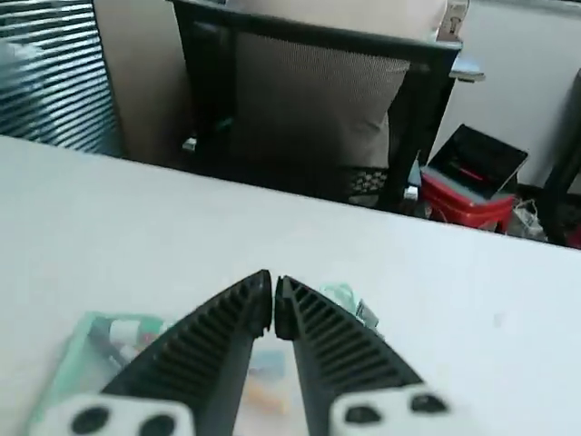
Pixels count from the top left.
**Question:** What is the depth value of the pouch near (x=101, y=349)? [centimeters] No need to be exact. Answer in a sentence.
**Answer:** The distance between the lens and the pouch near (x=101, y=349) is 34 cm.

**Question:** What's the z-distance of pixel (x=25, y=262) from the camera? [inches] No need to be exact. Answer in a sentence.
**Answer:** Pixel (x=25, y=262) sits 16 in from the camera.

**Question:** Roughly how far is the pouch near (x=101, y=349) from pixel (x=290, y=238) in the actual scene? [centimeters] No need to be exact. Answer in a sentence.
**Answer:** A string stretched from the pouch near (x=101, y=349) to pixel (x=290, y=238) would measure 24 cm.

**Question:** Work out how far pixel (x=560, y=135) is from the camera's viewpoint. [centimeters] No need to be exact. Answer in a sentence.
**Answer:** The z-distance from the camera to pixel (x=560, y=135) is 182 cm.

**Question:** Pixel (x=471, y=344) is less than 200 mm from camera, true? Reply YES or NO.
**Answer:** NO.

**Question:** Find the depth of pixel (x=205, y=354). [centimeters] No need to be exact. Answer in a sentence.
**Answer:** The range from the camera to pixel (x=205, y=354) is 9 cm.

